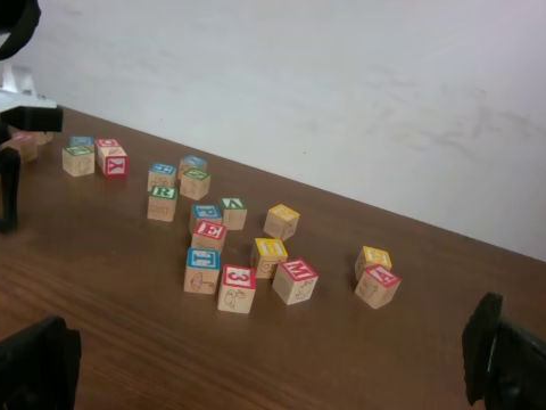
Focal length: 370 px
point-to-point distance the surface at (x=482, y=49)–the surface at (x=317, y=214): 30.7 cm
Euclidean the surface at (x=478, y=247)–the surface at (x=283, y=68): 40.6 cm
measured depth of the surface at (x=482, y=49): 49.3 cm
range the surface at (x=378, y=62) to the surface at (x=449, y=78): 9.9 cm
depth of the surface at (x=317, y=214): 55.0 cm
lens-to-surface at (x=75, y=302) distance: 30.2 cm
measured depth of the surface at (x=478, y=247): 58.1 cm
